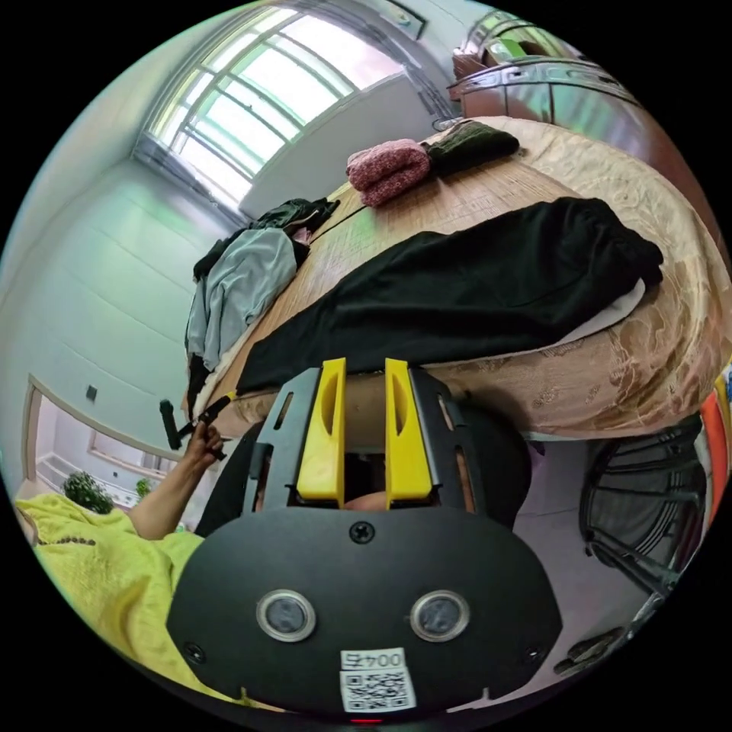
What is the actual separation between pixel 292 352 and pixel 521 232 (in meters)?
0.639

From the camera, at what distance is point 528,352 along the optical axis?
24.9 centimetres

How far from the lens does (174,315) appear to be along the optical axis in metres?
2.129

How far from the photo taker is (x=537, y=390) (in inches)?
9.78

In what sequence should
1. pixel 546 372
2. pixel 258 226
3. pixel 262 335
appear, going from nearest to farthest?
pixel 546 372, pixel 262 335, pixel 258 226

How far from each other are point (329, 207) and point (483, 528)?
1.910 m

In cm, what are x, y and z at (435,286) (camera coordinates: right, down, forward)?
(14.7, -17.0, 39.2)

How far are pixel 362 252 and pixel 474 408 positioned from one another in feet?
2.131

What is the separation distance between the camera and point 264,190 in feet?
7.746

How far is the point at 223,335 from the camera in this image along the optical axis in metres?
1.070

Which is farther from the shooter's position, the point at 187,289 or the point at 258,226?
the point at 187,289

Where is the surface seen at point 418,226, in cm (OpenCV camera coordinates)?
(17.6, -45.4, 57.0)

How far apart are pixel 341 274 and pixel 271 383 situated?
43.3 centimetres

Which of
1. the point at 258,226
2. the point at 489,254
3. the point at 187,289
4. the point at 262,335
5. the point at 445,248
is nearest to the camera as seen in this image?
the point at 489,254

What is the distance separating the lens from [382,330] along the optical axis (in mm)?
420

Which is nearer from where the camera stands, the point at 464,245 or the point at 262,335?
the point at 464,245

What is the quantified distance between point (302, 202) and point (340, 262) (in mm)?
1019

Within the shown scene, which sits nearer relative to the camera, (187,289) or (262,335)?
(262,335)

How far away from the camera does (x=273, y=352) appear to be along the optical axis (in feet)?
2.267

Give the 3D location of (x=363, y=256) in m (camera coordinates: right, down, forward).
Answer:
(0.003, -0.393, 0.672)

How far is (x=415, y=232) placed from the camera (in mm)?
561

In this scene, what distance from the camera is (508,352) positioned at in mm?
261

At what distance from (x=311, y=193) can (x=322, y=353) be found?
3.310 m
